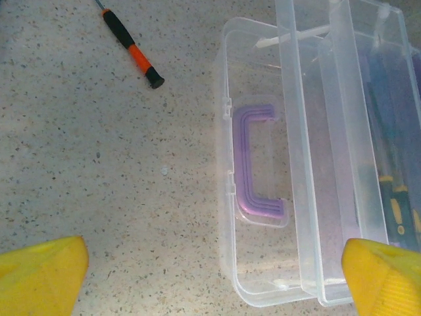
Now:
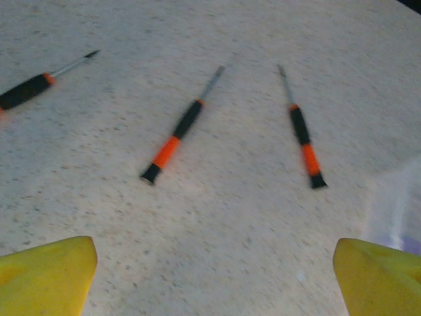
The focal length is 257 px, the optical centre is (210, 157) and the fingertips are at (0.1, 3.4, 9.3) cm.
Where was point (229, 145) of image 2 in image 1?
[44, 71]
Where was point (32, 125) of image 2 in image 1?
out of view
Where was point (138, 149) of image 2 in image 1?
out of view
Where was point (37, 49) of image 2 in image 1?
out of view
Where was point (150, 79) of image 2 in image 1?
out of view
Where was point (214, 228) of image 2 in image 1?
[54, 155]
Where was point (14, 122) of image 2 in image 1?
out of view
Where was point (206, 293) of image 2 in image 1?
[67, 217]
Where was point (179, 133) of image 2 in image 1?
out of view
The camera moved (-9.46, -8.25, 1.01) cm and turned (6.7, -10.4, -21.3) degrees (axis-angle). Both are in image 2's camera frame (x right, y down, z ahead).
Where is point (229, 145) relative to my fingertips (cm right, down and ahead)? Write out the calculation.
In image 1: (44, 71)
Lens distortion: small
Corrected for the turn = (44, 71) rotated by (-6.7, 10.4, 21.3) degrees = (139, 69)
Parallax in x = 139 - 229 = -90 px
Pixels from centre = 139 - 210 = -71 px
Depth = (focal length × move right - pixels from centre × move ahead) / parallax = (257 × (-9.46) - (-71) × 1.01) / (-90) = (-2431.22 - (-71.71)) / (-90) = -2359.51 / (-90) = 26.2 cm
Right of the camera = (x - centre x) × depth / focal length = (229 - 210) × 26.2 / 257 = 1.9 cm
Down from the camera = (y - centre y) × depth / focal length = (145 - 157) × 26.2 / 257 = -1.2 cm
Offset = (right, down, depth) - fingertips = (1.9, -1.2, 26.2) - (0.1, 3.4, 9.3) = (1.8, -4.6, 16.9) cm
Would the fingertips close on that exact spot? no
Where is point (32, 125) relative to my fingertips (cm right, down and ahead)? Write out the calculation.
In image 1: out of view, so can't triangulate
Estimated depth ≈ 21.6 cm
Right of the camera ≈ -15.2 cm
Down from the camera ≈ -2.7 cm
Offset = (right, down, depth) - fingertips = (-15.2, -2.7, 21.6) - (0.1, 3.4, 9.3) = (-15.3, -6.1, 12.3) cm
Would the fingertips close on that exact spot? no
